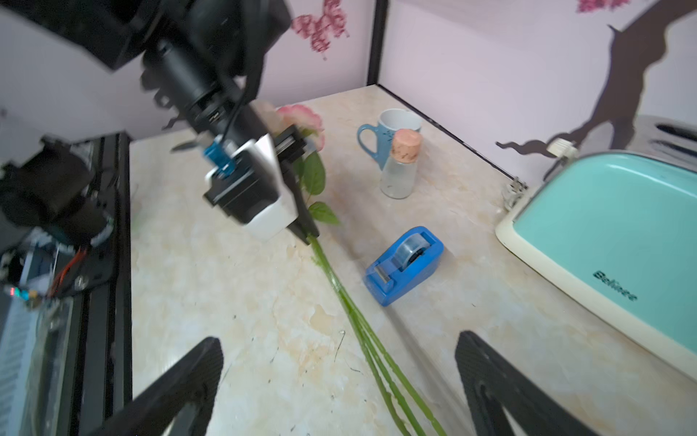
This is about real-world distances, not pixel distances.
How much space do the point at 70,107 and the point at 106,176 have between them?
18.2 centimetres

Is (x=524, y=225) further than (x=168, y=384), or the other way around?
(x=524, y=225)

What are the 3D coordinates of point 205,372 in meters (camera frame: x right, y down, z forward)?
(-0.047, 0.053, 0.086)

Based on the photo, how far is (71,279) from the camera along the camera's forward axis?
33.6 cm

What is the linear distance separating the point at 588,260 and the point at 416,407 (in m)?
0.285

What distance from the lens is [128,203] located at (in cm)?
44.6

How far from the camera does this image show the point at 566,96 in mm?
446

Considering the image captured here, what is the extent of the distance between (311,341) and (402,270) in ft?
0.488

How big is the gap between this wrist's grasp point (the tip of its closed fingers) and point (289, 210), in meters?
0.087

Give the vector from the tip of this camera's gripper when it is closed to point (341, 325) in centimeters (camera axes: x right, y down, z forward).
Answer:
(0.1, 9.2, 22.9)

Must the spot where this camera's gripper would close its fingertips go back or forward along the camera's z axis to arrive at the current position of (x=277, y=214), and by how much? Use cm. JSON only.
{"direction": "forward", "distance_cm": 5.8}

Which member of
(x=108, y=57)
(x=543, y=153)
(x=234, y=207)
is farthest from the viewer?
(x=543, y=153)

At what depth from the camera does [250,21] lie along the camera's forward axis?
17.5 centimetres

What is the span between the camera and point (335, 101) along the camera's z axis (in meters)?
0.728

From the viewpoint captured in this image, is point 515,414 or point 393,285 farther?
point 393,285

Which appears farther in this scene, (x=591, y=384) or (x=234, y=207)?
(x=591, y=384)

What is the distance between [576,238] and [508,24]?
413 millimetres

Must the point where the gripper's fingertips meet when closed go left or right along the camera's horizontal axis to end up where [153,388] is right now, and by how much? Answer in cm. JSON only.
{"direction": "left", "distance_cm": 5.4}

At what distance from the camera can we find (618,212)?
0.919 feet

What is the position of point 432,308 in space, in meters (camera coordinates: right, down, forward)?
(0.131, 0.129, 0.344)

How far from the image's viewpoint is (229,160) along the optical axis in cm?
14.2

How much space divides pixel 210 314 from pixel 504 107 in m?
0.670

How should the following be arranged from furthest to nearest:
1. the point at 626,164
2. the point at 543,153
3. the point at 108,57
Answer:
the point at 543,153 → the point at 626,164 → the point at 108,57

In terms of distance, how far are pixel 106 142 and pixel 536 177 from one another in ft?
3.124

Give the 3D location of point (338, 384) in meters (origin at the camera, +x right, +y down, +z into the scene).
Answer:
(-0.002, 0.188, 0.283)

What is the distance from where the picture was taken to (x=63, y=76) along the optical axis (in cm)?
48.3

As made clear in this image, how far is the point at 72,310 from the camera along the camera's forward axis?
319mm
